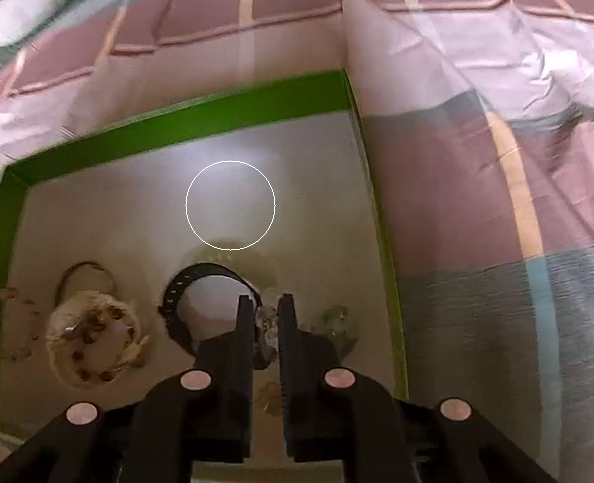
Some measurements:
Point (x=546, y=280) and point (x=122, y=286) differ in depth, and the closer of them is point (x=546, y=280).
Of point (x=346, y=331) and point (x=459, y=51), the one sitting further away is point (x=459, y=51).
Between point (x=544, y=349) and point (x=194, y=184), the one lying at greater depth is point (x=194, y=184).
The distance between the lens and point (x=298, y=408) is 74 mm.
